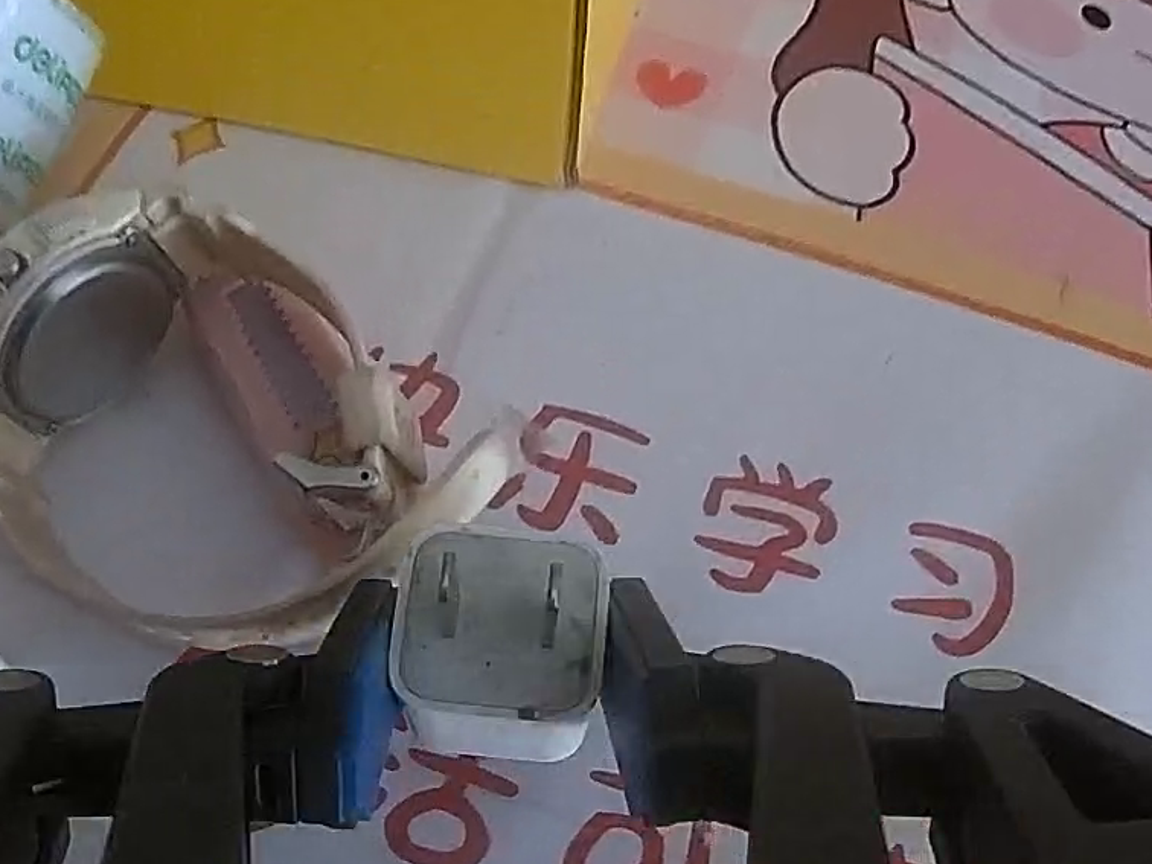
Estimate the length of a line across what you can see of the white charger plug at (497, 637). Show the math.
Actual size ≈ 2.7 cm
Endpoints: (486, 758), (508, 534)
Apparent size = √((508 − 486)² + (758 − 534)²) = 225 px
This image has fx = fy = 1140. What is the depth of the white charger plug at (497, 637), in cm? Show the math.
Depth = focal length × actual size / apparent size = 1140 × 2.7 / 225 = 13.7 cm
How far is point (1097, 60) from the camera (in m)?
0.28
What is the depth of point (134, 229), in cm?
19.3
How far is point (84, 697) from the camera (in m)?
0.19
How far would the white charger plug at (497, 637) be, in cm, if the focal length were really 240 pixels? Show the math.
Depth = focal length × actual size / apparent size = 240 × 2.7 / 225 = 2.9 cm
